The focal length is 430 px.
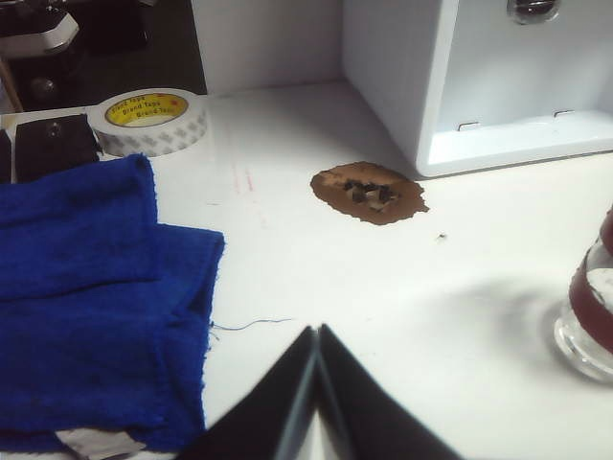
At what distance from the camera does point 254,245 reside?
33.6 cm

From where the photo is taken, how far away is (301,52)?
1.805 ft

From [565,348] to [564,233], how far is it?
114 millimetres

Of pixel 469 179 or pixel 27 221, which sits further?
pixel 469 179

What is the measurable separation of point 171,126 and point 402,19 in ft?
0.778

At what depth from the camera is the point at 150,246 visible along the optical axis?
0.314 m

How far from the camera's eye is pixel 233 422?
0.065m

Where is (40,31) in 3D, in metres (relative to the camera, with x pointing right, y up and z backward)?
(-1.351, 0.986, -2.141)

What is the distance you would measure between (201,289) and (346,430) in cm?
24.3

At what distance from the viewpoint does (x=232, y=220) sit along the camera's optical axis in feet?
1.183

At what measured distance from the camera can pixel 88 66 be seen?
258.3 centimetres

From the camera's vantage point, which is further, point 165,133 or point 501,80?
point 165,133

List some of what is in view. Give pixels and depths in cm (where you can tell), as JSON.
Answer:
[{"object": "brown stain", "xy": [369, 192], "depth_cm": 38.1}, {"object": "tape roll", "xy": [154, 119]}, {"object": "blue cloth", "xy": [97, 307], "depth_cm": 26.9}, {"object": "table", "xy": [402, 288], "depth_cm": 29.9}, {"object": "water dispenser", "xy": [402, 86]}, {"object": "water bottle", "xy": [593, 310]}]

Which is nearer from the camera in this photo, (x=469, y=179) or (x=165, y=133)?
(x=469, y=179)

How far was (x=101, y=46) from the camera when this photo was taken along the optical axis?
283.6 centimetres

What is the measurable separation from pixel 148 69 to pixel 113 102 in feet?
7.543

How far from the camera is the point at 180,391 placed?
231mm

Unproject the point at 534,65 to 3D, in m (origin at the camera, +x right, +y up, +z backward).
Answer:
(0.194, 0.146, -0.386)
